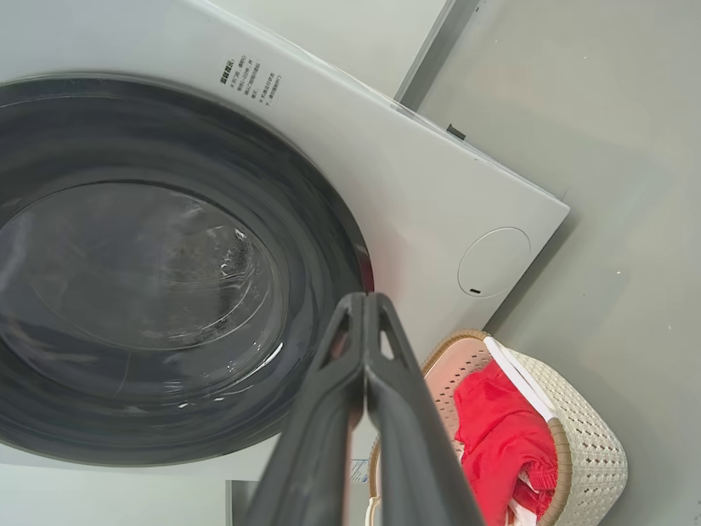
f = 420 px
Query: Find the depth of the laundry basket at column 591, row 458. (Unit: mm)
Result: In this image, the depth of the laundry basket at column 591, row 458 is roughly 369 mm.
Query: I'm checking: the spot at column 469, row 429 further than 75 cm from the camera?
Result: no
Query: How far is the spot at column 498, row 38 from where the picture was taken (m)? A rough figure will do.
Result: The spot at column 498, row 38 has a depth from the camera of 0.90 m.
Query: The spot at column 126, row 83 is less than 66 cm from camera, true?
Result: yes
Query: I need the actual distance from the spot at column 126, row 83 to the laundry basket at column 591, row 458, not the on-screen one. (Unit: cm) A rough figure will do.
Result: In the real scene, the spot at column 126, row 83 and the laundry basket at column 591, row 458 are separated by 52 cm, point to point.
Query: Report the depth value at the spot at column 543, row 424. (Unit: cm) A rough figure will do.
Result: The spot at column 543, row 424 sits 41 cm from the camera.
